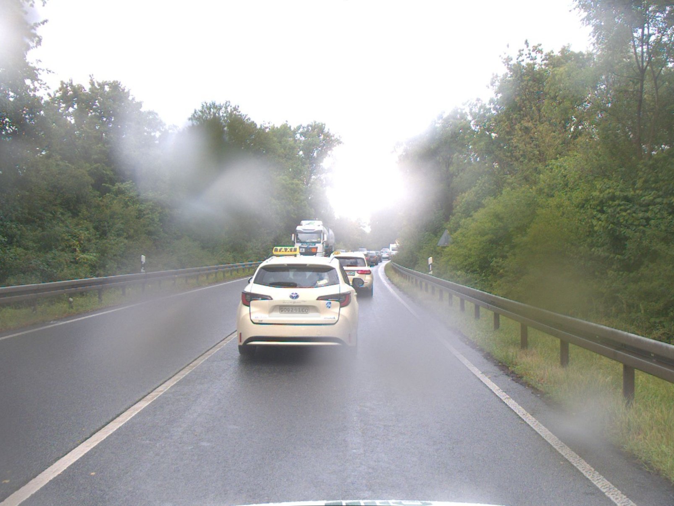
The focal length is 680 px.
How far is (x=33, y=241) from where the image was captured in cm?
2189

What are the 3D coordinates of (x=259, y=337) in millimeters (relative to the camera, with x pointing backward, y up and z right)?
(-9035, -1060, -1031)

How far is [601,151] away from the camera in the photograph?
56.1 ft

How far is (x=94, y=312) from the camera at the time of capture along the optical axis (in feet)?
55.2

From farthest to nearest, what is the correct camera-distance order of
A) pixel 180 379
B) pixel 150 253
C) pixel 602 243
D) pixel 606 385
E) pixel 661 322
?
pixel 150 253, pixel 602 243, pixel 661 322, pixel 180 379, pixel 606 385

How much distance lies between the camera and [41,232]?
22988 mm

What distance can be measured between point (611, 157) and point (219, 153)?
39.8 metres

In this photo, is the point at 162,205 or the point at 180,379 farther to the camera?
the point at 162,205

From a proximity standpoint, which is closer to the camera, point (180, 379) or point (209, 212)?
point (180, 379)

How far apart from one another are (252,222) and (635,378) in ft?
199

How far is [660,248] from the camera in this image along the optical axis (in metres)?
12.9

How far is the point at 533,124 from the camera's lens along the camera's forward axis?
32827 mm

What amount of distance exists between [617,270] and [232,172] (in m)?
41.1

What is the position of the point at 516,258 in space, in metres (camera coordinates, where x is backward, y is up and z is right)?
(-24.06, -0.18, 6.35)

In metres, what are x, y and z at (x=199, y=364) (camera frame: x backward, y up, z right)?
(-9.27, -1.45, -1.87)

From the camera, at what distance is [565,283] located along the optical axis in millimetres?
17182

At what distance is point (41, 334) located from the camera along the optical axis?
12287mm

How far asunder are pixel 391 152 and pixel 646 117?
3425cm

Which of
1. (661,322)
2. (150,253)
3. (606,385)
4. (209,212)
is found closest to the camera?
(606,385)

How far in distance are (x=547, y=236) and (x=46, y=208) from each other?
1793 cm

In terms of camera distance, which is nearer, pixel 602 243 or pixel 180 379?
pixel 180 379

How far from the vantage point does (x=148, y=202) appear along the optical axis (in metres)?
36.4

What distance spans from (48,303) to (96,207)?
36.2 ft
